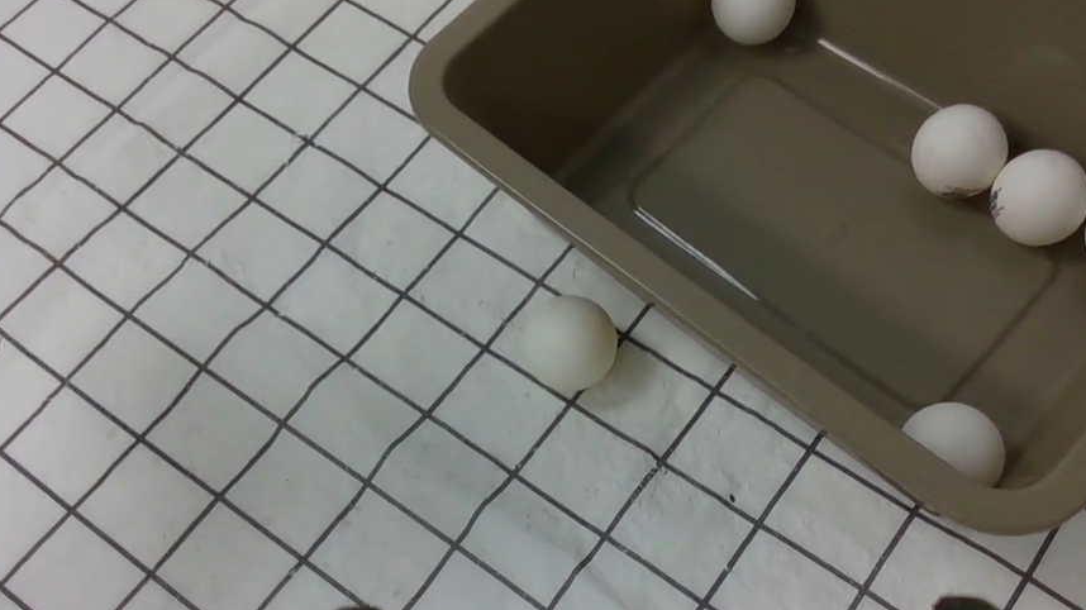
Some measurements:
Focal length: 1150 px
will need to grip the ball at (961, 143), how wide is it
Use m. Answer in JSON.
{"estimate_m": 0.040}
